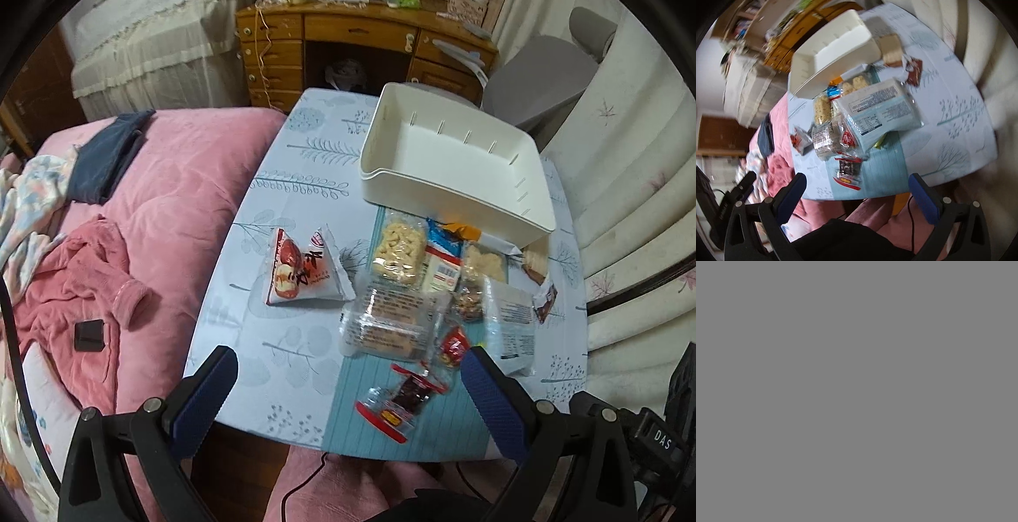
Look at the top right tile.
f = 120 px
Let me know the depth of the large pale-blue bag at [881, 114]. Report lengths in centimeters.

About 23.1 centimeters

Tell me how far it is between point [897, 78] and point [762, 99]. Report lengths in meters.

About 1.835 meters

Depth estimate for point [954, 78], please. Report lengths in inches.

About 7.4 inches

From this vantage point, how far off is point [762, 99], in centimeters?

About 131.3 centimeters

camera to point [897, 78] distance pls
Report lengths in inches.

About 9.9 inches

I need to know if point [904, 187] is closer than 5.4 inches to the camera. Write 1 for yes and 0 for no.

0

